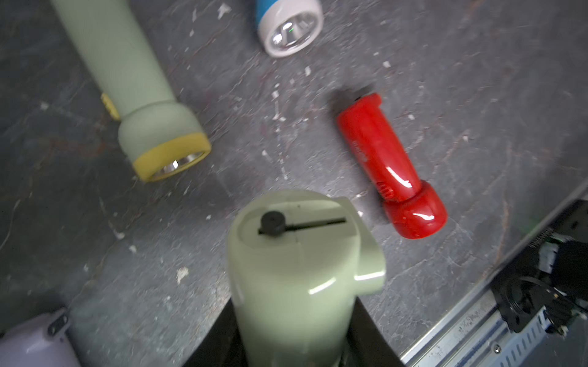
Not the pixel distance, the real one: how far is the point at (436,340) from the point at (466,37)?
32.1 centimeters.
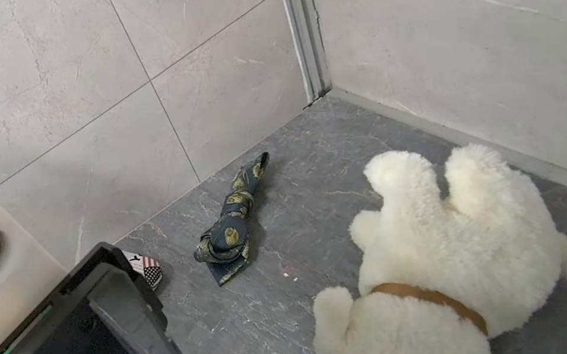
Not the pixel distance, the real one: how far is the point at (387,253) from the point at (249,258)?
22.0 centimeters.
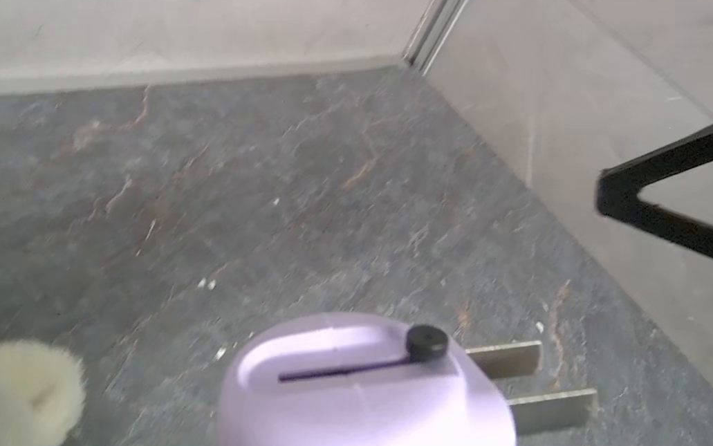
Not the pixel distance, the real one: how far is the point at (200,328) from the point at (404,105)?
43.1 centimeters.
